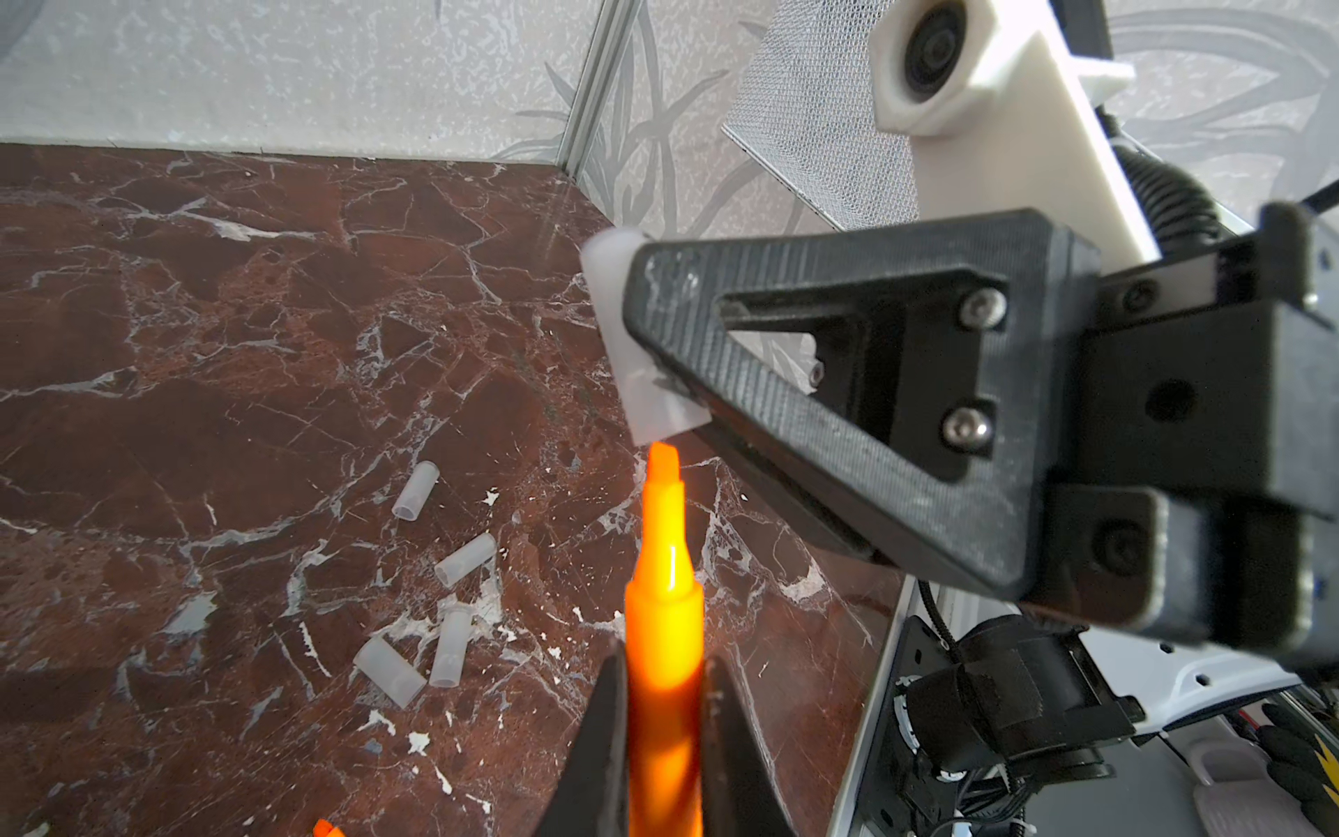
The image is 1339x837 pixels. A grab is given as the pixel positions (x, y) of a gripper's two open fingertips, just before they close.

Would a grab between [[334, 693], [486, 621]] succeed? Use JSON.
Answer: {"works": true}

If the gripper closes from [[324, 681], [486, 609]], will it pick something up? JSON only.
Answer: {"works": true}

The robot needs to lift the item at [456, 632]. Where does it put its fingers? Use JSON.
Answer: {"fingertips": [[334, 702], [489, 616]]}

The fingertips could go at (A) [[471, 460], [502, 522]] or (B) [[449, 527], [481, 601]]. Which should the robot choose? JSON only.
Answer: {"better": "B", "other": "misses"}

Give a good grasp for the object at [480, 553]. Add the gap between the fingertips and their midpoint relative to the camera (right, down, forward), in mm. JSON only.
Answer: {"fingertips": [[450, 540], [483, 587]], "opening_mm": 37, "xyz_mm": [-130, 89, 303]}

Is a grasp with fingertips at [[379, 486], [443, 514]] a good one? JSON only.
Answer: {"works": true}

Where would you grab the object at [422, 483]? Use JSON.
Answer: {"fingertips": [[384, 482], [444, 504]]}

